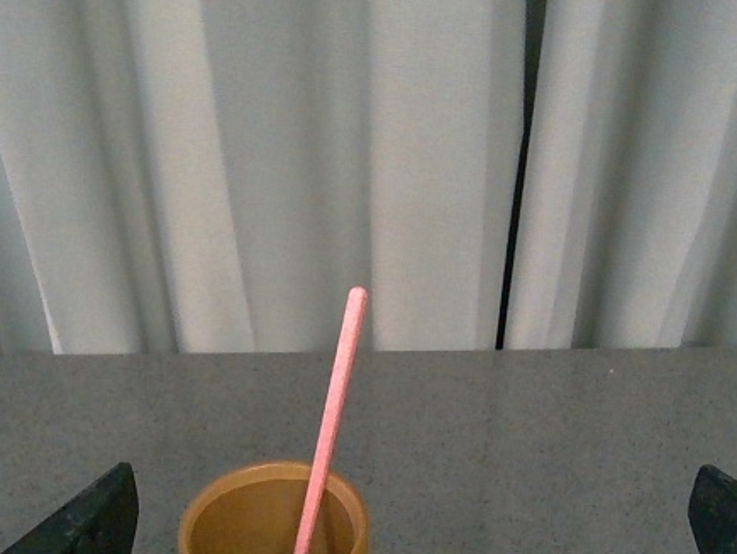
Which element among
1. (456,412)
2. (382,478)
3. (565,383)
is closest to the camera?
(382,478)

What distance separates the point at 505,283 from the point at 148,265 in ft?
1.158

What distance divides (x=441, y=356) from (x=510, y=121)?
8.93 inches

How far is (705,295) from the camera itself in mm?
689

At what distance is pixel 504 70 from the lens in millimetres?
552

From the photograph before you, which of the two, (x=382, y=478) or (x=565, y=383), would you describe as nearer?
(x=382, y=478)

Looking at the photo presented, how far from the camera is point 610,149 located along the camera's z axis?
24.33 inches

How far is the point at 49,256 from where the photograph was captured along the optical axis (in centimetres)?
60.6

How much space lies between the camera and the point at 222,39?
0.519m

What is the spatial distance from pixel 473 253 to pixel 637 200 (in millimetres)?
159

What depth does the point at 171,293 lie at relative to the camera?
2.197ft

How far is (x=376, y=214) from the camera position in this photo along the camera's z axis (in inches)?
23.93

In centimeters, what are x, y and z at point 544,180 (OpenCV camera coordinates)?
(15.1, -8.2, 59.3)

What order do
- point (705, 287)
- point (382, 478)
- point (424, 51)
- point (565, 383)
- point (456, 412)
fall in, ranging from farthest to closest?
point (705, 287) > point (565, 383) > point (456, 412) > point (424, 51) > point (382, 478)

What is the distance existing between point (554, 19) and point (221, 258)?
340 mm

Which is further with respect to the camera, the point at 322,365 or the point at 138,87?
the point at 322,365

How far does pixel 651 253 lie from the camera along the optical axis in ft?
2.085

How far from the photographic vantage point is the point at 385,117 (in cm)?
56.4

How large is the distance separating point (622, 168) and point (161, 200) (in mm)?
421

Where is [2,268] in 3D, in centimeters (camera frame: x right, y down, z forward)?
(-37.7, -0.9, 68.0)

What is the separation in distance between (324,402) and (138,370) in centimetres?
19.0

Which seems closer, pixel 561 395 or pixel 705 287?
pixel 561 395

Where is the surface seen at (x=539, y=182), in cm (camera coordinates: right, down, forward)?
(14.7, -8.1, 59.6)
